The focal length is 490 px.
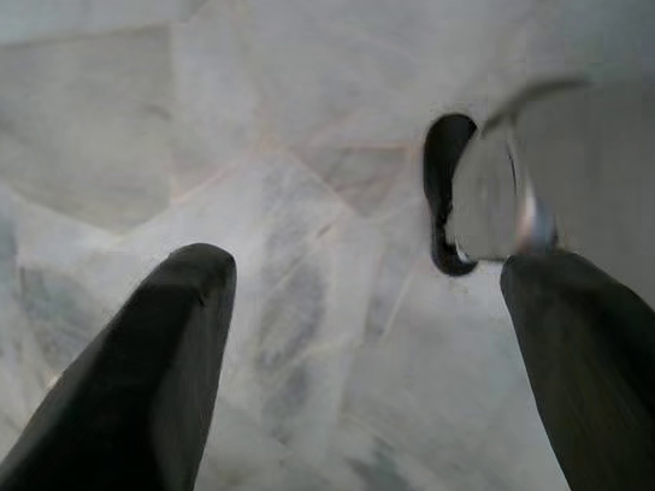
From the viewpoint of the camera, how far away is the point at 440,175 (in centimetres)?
55.5

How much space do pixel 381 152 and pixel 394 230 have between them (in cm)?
9.9

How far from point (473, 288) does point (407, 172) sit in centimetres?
17.0

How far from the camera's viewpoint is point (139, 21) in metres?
0.595

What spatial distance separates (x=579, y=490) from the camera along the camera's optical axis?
7.5cm

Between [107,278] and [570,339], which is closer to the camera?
[570,339]

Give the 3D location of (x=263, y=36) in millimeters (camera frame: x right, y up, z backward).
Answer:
(-78, 255, -581)

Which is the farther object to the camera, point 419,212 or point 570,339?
point 419,212

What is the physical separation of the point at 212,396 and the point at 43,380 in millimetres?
773

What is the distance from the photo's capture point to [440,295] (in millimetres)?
621

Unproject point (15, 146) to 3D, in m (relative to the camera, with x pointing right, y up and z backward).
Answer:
(-0.418, 0.133, -0.646)

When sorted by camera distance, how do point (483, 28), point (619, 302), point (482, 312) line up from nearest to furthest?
point (619, 302) → point (483, 28) → point (482, 312)

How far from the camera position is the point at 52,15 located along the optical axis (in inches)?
23.92

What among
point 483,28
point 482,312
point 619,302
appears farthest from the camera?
point 482,312

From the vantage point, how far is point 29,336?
71.3 cm

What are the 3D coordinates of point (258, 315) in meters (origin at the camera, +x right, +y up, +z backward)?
(-0.093, -0.094, -0.657)

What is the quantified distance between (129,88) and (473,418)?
62.9cm

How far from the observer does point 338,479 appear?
696 mm

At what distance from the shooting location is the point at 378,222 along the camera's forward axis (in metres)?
0.610

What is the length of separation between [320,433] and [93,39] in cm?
60.5

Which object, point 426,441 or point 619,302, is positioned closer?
point 619,302

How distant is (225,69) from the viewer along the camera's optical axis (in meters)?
0.595

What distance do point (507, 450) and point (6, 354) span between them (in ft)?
2.410
